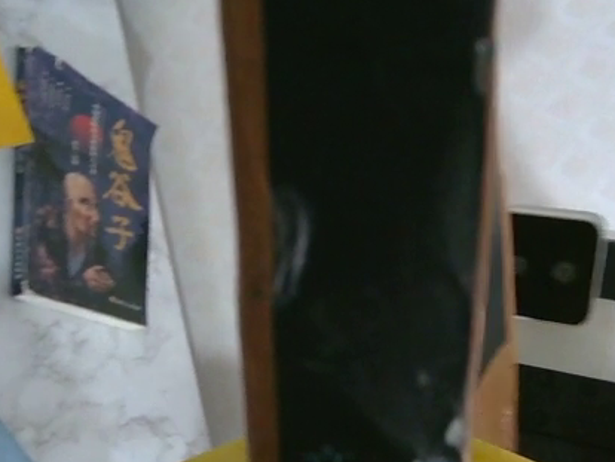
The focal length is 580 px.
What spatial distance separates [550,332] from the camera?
0.218 meters

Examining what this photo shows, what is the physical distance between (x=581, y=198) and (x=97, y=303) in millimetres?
468

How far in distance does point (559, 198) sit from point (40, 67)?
0.488 meters

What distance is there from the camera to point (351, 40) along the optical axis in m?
0.042

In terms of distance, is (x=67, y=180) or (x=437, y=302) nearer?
(x=437, y=302)

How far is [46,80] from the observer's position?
1.630 ft

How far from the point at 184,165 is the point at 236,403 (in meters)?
0.283

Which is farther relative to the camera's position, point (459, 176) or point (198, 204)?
point (198, 204)

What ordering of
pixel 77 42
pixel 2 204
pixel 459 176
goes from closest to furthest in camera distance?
pixel 459 176
pixel 2 204
pixel 77 42

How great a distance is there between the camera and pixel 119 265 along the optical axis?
53.0cm

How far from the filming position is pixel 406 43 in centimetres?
4.2

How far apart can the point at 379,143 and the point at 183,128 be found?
0.686 metres

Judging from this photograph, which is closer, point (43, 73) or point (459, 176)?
point (459, 176)

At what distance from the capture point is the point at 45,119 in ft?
1.589

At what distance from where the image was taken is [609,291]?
207 millimetres

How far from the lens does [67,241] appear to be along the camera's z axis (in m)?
0.475

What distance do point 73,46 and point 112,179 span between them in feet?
0.434

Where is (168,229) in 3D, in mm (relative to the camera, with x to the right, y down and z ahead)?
(-161, -1, 700)

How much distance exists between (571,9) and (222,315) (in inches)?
19.77

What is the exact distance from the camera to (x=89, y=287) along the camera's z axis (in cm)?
48.7

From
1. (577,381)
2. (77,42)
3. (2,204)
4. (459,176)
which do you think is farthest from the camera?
(77,42)

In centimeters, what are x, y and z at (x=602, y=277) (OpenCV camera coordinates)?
(11.0, 1.7, 20.7)

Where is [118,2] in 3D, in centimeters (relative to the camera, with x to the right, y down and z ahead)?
(-22.3, -27.1, 73.2)
